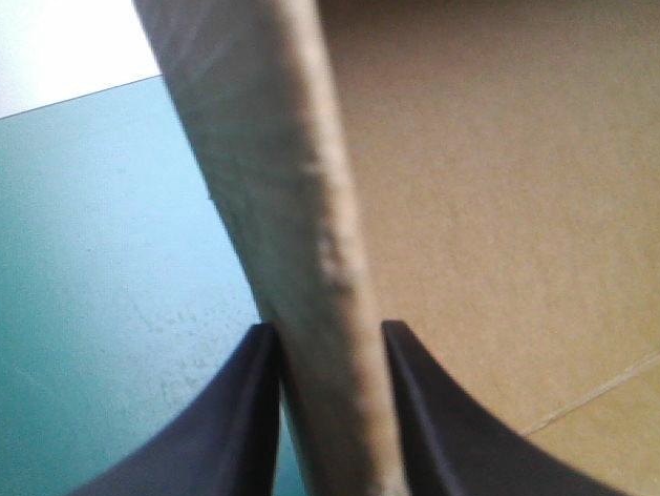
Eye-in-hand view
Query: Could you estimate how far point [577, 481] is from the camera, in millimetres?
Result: Maybe 62 mm.
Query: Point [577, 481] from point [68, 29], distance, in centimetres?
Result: Looks like 67.9 cm.
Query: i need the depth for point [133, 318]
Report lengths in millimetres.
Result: Close to 439 mm.
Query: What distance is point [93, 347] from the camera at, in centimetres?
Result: The depth is 42.4 cm.
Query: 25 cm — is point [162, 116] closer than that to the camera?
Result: no
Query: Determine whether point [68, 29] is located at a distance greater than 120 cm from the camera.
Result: no
